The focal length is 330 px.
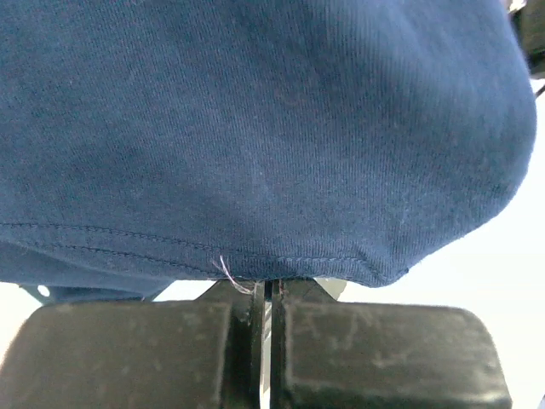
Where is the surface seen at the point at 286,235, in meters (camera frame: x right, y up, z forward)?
(0.004, -0.008, 0.093)

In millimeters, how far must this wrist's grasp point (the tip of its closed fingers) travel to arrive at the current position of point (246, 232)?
59

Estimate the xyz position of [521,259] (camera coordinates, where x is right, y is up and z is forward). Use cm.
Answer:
(36.2, -7.8, 47.9)

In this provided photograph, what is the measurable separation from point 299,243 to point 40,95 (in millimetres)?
74

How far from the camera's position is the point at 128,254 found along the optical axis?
0.09 metres

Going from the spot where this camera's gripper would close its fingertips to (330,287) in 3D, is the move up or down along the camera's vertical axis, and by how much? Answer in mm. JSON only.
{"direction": "down", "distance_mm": 75}

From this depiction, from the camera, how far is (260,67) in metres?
0.08

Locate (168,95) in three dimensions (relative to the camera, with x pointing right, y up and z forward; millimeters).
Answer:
(-25, 26, 78)

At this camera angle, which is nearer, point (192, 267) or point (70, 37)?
point (70, 37)

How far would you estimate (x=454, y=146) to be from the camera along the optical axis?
3.47 inches

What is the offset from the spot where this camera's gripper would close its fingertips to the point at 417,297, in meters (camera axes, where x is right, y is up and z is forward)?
(0.190, -0.102, 0.280)

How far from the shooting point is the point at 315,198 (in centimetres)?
9.0

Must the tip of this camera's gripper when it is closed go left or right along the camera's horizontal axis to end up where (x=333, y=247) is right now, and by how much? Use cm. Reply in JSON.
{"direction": "right", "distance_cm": 2.0}

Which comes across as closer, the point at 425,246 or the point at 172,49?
the point at 172,49

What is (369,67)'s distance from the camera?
7.6cm

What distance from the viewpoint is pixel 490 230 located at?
0.46m

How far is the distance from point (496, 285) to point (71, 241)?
21.24 inches

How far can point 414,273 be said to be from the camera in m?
0.42

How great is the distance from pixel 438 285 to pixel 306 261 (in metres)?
0.41

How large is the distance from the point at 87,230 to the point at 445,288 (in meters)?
0.46

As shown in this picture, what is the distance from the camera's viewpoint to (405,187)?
0.09 metres

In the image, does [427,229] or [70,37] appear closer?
[70,37]

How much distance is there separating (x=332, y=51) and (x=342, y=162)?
0.088 feet

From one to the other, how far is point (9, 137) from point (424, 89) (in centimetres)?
10.2

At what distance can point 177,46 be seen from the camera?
7.5 centimetres
